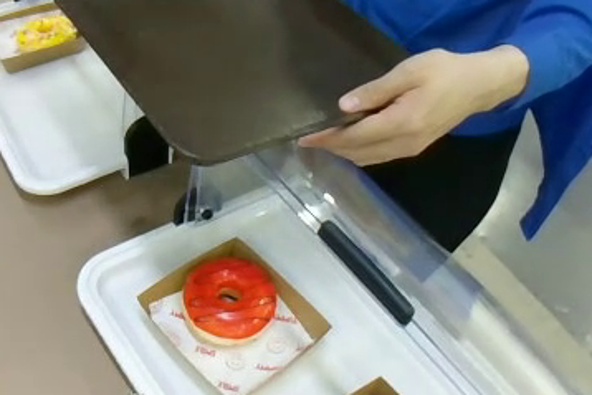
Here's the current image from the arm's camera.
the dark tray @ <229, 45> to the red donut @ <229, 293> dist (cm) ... 23.3
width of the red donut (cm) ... 8.7
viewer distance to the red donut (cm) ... 57.1
